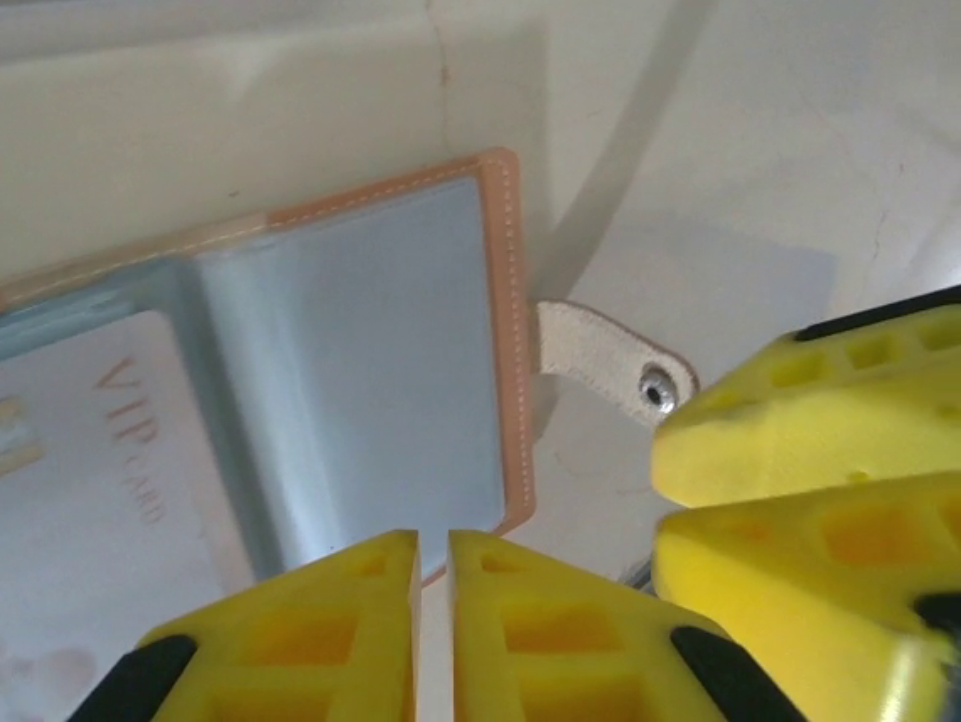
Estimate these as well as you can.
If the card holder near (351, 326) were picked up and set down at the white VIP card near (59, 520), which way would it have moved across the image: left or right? left
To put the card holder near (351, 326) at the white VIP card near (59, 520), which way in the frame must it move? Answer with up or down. down
